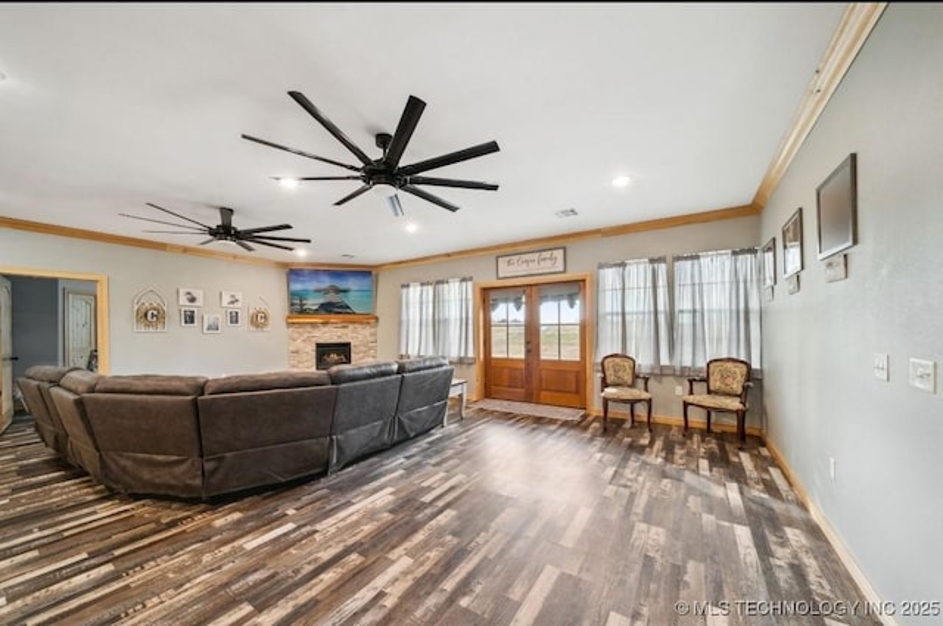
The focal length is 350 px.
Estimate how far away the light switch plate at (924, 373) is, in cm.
136.7
